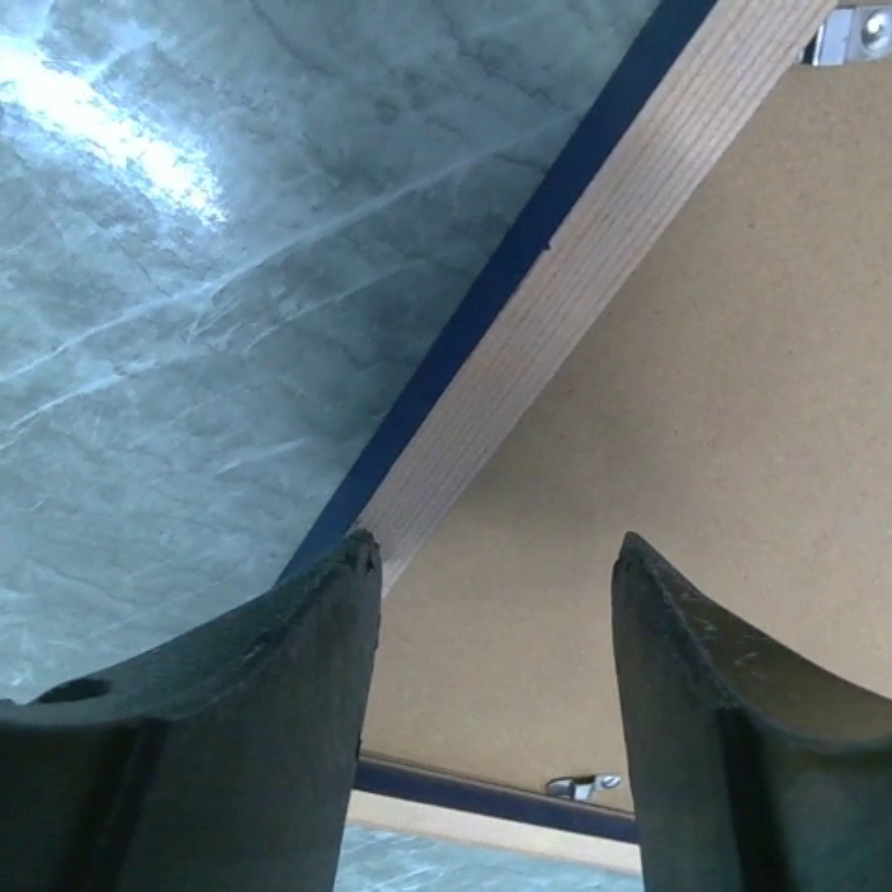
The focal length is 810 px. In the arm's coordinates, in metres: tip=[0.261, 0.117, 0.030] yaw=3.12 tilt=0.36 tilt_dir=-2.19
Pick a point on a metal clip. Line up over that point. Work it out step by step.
Metal clip: pixel (835, 45)
Going straight down, the gripper lands at: (481, 484)
Gap right in the picture ≈ 0.055 m
Gap up in the picture ≈ 0.081 m
Picture right, in the arm's axes = (cos(yaw), sin(yaw)) = (cos(3.12), sin(3.12)) = (-1.000, 0.022)
Picture up, in the arm's axes = (-sin(yaw), cos(yaw)) = (-0.022, -1.000)
Move = gap right × picture right + gap up × picture up = 0.055 × (-1.000, 0.022) + 0.081 × (-0.022, -1.000) = (-0.057, -0.080) m
Goal = tip + move = (0.261, 0.117) + (-0.057, -0.080) = (0.204, 0.037) m
Distance to move = √((-0.057)² + (-0.080)²) = 0.098 m
Lined up before the move (within 0.02 m)? 0.098 ≥ 0.02, so no
